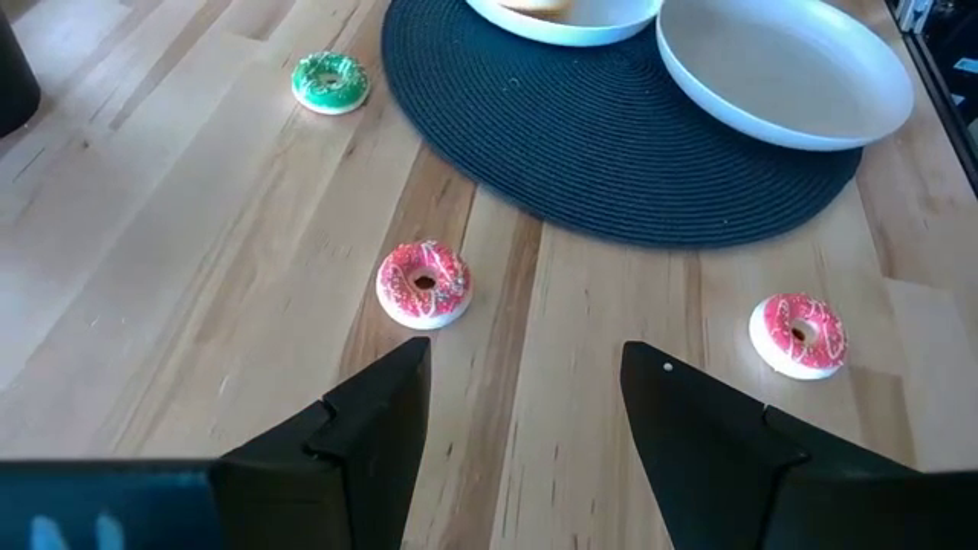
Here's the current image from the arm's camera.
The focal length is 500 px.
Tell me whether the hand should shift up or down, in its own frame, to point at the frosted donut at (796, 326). down
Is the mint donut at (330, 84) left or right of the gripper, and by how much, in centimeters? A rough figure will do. left 12 centimeters
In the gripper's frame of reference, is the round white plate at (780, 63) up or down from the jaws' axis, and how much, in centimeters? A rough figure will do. up 9 centimeters
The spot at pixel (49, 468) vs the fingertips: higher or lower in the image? lower
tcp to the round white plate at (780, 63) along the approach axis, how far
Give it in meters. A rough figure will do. ~0.36 meters
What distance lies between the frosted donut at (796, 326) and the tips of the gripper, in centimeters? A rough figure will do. ~22 centimeters
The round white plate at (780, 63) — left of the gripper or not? no
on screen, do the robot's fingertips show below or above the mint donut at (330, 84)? below
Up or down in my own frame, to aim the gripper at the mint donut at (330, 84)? up
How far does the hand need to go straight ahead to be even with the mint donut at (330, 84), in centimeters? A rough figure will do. ~25 centimeters
